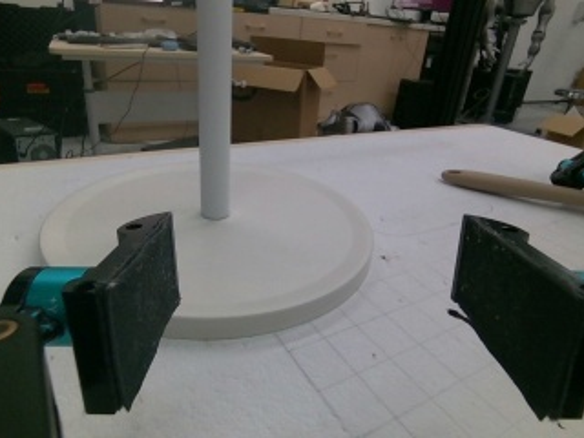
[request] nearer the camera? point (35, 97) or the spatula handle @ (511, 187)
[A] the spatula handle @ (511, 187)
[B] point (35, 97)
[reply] [A] the spatula handle @ (511, 187)
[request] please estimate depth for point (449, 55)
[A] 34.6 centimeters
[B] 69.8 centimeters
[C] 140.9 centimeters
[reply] [C] 140.9 centimeters
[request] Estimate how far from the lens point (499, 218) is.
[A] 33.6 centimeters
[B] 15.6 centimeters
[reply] [A] 33.6 centimeters
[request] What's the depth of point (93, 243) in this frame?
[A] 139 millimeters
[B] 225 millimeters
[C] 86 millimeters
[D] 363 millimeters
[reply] [B] 225 millimeters
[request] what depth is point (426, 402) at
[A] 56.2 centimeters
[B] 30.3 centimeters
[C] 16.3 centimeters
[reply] [C] 16.3 centimeters
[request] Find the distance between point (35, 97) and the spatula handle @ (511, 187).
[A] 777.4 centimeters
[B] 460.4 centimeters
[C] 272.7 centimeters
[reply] [C] 272.7 centimeters
